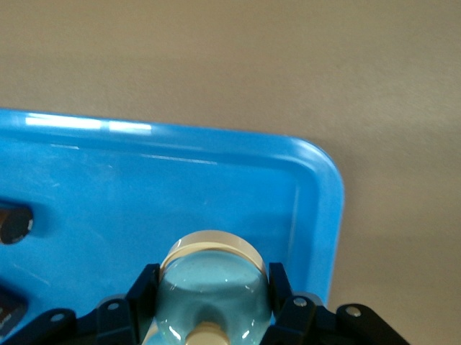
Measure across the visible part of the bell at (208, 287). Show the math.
Actual size ≈ 5.1 cm
Edges: (158, 287), (268, 287)
Size in the image = 268 - 158 = 110 px
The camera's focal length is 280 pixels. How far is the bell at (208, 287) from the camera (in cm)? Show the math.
Depth = focal length × actual size / size in the image = 280 × 5.1 / 110 = 13.0 cm
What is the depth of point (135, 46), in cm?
19.7
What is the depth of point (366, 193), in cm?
19.2
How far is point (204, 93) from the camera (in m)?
0.196
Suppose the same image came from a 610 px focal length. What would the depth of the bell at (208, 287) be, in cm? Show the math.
Depth = focal length × actual size / size in the image = 610 × 5.1 / 110 = 28.3 cm
